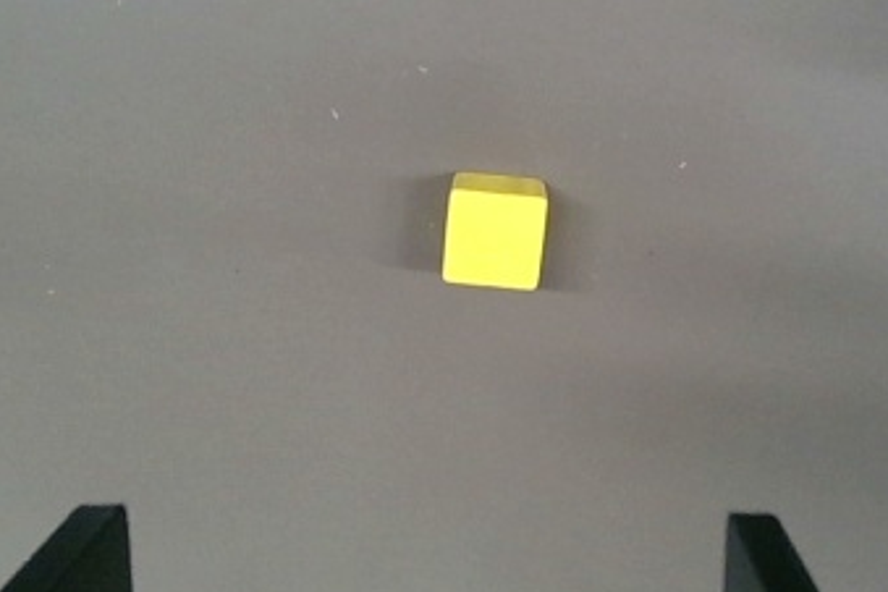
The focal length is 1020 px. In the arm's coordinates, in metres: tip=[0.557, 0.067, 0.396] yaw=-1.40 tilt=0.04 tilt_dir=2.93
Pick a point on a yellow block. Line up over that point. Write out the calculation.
Yellow block: pixel (493, 216)
Going straight down, the gripper lands at: (489, 163)
Error right in the picture ≈ 0.004 m
Error up in the picture ≈ -0.020 m
Picture right, in the arm's axes = (cos(yaw), sin(yaw)) = (cos(-1.40), sin(-1.40)) = (0.170, -0.985)
Picture up, in the arm's axes = (-sin(yaw), cos(yaw)) = (0.985, 0.170)
Move = error right * picture right + error up * picture up = 0.004 * (0.170, -0.985) + (-0.020) * (0.985, 0.170) = (-0.019, -0.007) m
Goal = tip + move = (0.557, 0.067) + (-0.019, -0.007) = (0.538, 0.060) m
Length of the move = sqrt((-0.019)^2 + (-0.007)^2) = 0.02025 m
Lined up already (within 0.02 m)? 0.02025 >= 0.02, so no
